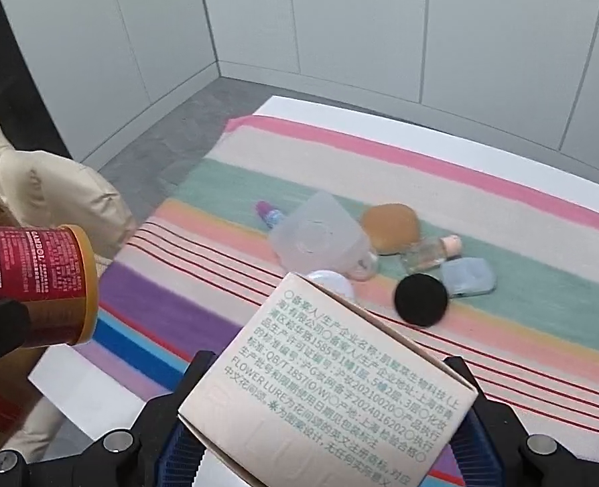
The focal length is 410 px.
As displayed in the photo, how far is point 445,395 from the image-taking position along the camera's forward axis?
76 mm

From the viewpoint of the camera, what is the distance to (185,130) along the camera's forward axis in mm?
1433

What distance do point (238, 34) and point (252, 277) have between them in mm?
1343

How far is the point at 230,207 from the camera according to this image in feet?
1.592

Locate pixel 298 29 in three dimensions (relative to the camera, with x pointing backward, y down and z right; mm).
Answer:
(-1291, -737, -12)

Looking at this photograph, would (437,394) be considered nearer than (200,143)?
Yes

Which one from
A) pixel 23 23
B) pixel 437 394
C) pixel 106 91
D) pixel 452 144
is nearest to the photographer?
pixel 437 394

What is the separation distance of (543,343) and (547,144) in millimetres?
967

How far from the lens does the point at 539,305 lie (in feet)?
1.171

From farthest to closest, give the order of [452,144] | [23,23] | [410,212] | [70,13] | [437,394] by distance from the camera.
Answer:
[70,13]
[23,23]
[452,144]
[410,212]
[437,394]

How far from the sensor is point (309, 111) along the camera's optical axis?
0.601 meters

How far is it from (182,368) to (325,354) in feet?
1.037

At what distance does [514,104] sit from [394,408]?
121.6cm

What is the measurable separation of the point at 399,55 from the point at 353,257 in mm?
1009

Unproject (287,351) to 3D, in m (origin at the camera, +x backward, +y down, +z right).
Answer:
(-0.084, 0.022, -0.003)

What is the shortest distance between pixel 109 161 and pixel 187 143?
0.311m

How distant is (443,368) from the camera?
0.080m

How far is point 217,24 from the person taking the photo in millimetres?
1470

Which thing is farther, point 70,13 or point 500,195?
point 70,13

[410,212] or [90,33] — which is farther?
[90,33]

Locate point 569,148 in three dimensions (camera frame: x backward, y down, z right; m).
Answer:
(-1.011, -0.289, 0.792)

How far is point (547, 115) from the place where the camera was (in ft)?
3.249

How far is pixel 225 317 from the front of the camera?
0.392m
